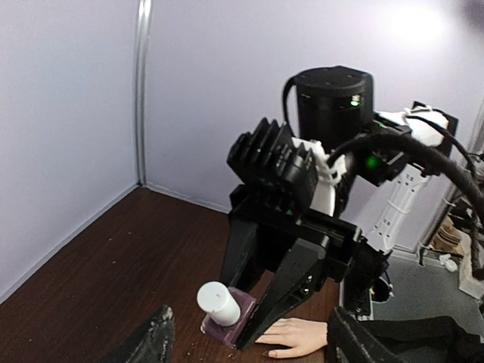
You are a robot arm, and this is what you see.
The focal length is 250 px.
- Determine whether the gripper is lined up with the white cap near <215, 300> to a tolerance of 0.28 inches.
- No
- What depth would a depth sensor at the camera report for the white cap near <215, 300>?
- 4.3 inches or so.
